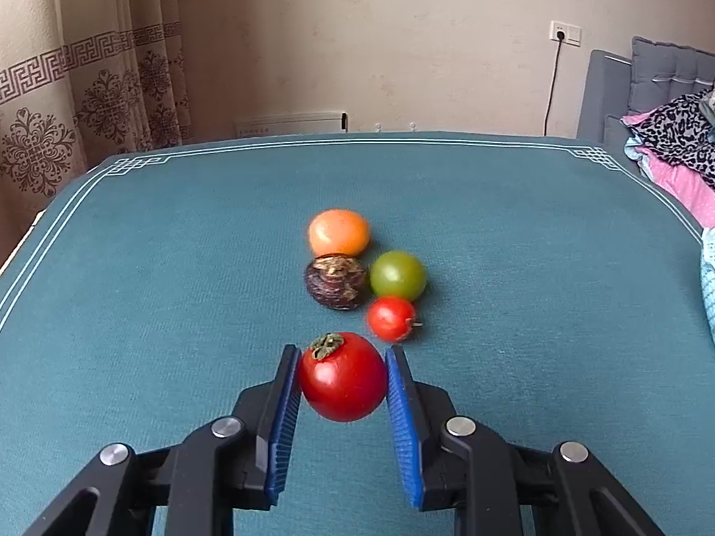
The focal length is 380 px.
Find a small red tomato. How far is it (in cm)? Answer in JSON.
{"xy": [391, 318], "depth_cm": 20.6}
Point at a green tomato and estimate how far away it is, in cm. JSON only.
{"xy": [398, 276], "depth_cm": 22.2}
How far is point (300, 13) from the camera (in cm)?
109.0
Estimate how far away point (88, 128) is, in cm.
55.3
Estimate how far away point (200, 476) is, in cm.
6.0
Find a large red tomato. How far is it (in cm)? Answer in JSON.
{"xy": [343, 379], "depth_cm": 10.7}
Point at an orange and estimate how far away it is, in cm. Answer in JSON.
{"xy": [339, 233], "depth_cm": 25.1}
